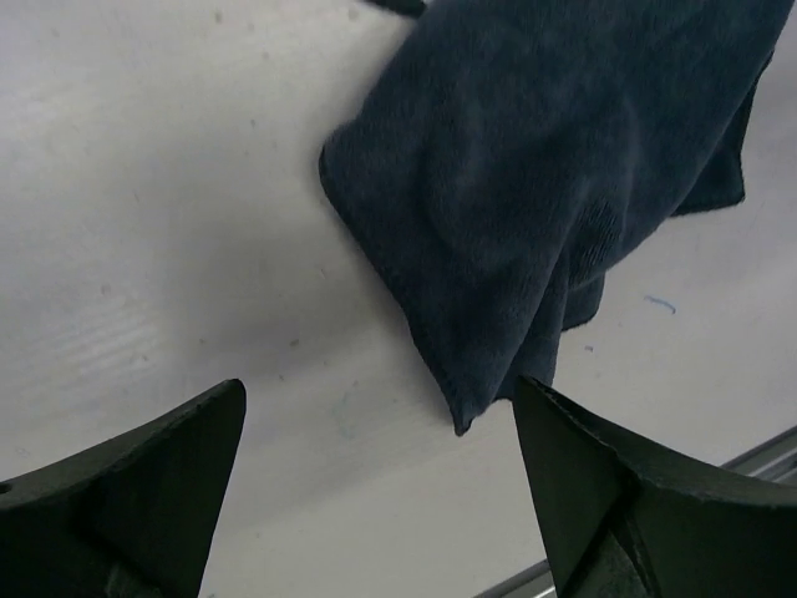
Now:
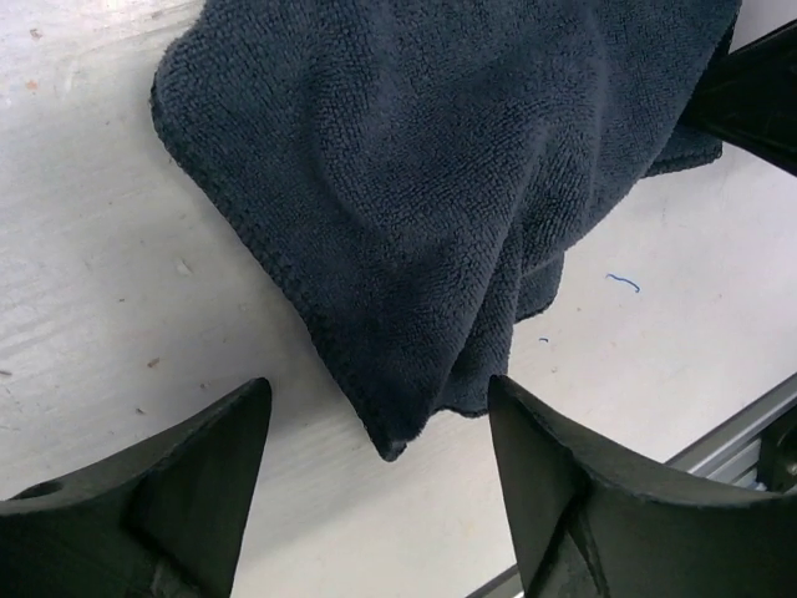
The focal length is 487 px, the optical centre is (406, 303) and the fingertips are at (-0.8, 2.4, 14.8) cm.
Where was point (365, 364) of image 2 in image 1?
[449, 352]
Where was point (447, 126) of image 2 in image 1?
[516, 181]
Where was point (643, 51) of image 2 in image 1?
[669, 123]
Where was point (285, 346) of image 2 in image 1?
[387, 337]
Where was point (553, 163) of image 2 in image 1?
[593, 208]
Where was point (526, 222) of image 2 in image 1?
[572, 249]
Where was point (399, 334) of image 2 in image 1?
[475, 330]
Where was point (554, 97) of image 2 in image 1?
[595, 160]
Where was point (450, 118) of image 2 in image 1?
[518, 175]
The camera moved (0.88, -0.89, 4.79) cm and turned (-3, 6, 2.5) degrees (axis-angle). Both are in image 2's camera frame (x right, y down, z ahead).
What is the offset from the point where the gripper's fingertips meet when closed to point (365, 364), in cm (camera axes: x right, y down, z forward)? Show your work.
Same point in image 1: (449, 352)
Lens distortion: small
Without the rotation = (449, 352) rotated by (3, -6, -2.5) degrees = (399, 325)
Disparity in y = 325 − 364 = -39 px
Pixels from centre = 325 − 303 = 22 px
Depth = (focal length × move down − pixels from centre × move ahead) ÷ disparity = (487 × (-0.89) − 22 × 4.79) ÷ (-39) = (-433.43 − 105.38) ÷ (-39) = -538.81 ÷ (-39) = 13.8 cm
Right of the camera = (x − centre x) × depth ÷ focal length = (365 − 406) × 13.8 ÷ 487 = -1.2 cm
Down from the camera = (y − centre y) × depth ÷ focal length = (364 − 303) × 13.8 ÷ 487 = 1.7 cm
Offset = (right, down, depth) − fingertips = (-1.2, 1.7, 13.8) − (-0.8, 2.4, 14.8) = (-0.4, -0.7, -1.0) cm
Between the fingers? maybe
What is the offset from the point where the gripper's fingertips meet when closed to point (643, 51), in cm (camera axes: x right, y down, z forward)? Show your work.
Same point in image 1: (669, 123)
Lens distortion: small
Without the rotation = (669, 123) rotated by (3, -6, -2.5) degrees = (603, 93)
Disparity in y = 93 − 51 = 42 px
Pixels from centre = 93 − 303 = -210 px
Depth = (focal length × move down − pixels from centre × move ahead) ÷ disparity = (487 × (-0.89) − (-210) × 4.79) ÷ 42 = (-433.43 − (-1005.9)) ÷ 42 = 572.47 ÷ 42 = 13.6 cm
Right of the camera ≈ 6.8 cm
Down from the camera ≈ -7.1 cm
Offset = (right, down, depth) − fingertips = (6.8, -7.1, 13.6) − (-0.8, 2.4, 14.8) = (7.6, -9.5, -1.2) cm
Between the fingers? no
